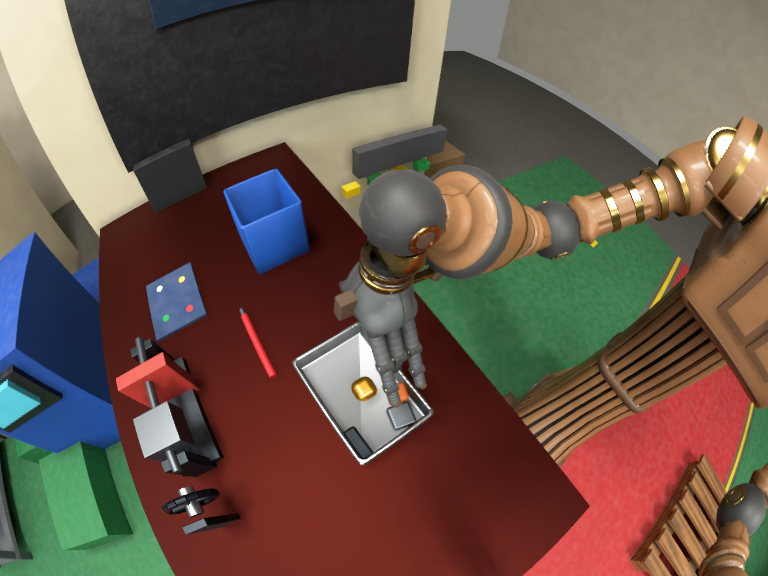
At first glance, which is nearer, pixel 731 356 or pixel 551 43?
pixel 731 356

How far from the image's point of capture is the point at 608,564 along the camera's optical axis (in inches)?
37.78

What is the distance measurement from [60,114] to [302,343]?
1.081 meters

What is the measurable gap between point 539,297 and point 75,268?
137.39 inches

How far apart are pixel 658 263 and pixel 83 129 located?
376.6 centimetres

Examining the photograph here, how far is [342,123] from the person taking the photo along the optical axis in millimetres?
1306

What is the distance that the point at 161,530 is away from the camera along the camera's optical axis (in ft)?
1.452

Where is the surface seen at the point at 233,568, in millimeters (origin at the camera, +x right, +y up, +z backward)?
(-301, -561, -428)

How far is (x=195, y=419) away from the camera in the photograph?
1.901ft

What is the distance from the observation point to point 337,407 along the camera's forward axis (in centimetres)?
64.4

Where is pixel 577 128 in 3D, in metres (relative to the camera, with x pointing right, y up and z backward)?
(2.646, 2.181, -3.525)

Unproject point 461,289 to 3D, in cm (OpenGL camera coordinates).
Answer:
(46.0, -0.9, -189.3)

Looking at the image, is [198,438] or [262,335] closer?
[198,438]

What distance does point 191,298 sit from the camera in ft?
2.499

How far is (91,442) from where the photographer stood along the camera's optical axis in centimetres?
105.9

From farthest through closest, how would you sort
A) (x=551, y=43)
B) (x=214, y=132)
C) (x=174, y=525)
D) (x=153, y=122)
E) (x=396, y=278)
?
(x=551, y=43), (x=214, y=132), (x=153, y=122), (x=174, y=525), (x=396, y=278)

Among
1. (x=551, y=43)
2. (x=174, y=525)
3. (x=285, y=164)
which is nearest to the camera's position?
(x=174, y=525)

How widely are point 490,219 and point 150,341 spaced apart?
680 millimetres

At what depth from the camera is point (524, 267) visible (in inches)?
79.56

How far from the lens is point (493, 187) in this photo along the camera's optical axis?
0.964 ft

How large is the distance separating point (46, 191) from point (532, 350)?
4.708 m

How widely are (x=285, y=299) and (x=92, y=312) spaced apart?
4.224ft
